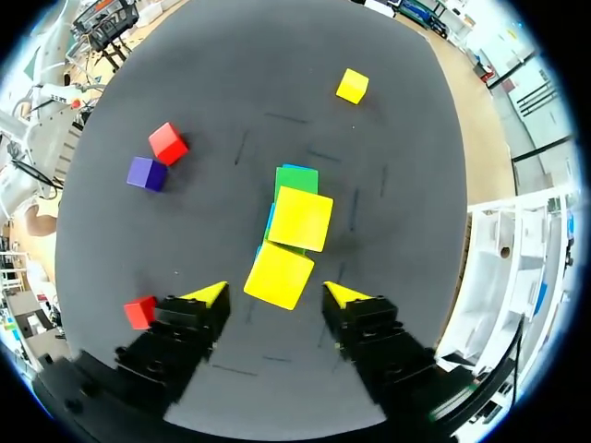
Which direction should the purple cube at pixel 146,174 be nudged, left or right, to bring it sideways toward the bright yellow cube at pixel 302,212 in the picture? right
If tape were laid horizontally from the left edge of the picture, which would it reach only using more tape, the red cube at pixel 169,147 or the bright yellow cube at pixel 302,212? the bright yellow cube
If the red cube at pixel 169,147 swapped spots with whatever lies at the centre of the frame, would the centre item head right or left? left
